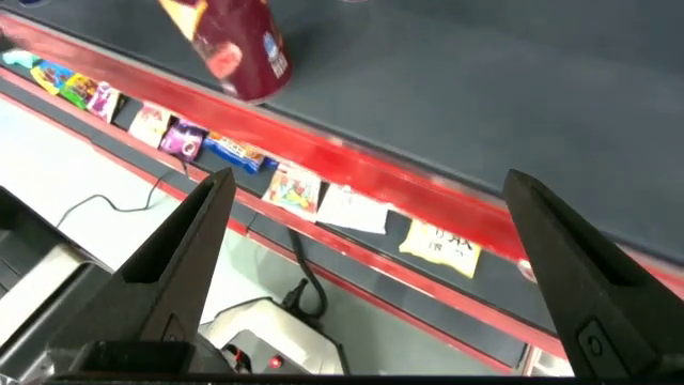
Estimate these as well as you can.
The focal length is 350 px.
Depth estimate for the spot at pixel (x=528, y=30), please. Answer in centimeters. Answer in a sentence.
From where the picture was taken, the spot at pixel (x=528, y=30) is about 26.9 centimeters away.

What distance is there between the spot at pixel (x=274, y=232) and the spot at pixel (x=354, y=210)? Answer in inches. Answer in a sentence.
Taking depth into account, the spot at pixel (x=274, y=232) and the spot at pixel (x=354, y=210) are 20.4 inches apart.

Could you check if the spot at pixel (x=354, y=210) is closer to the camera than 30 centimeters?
no

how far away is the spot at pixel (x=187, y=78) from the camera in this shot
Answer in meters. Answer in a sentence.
Seen from the camera, the spot at pixel (x=187, y=78) lies at a depth of 0.316 meters.

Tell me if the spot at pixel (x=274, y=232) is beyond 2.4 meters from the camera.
no

